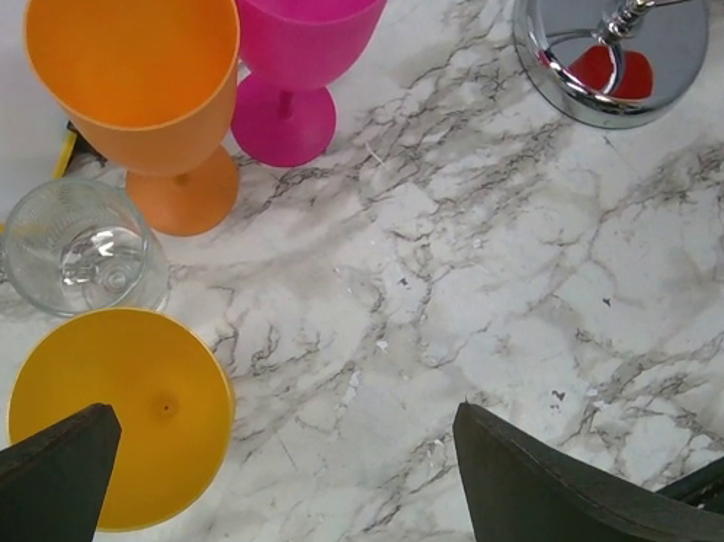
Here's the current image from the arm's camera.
range to the pink goblet seen at column 304, row 35 (mm)	243
the pink goblet seen at column 304, row 35 lateral offset from jaws (mm)	4 right
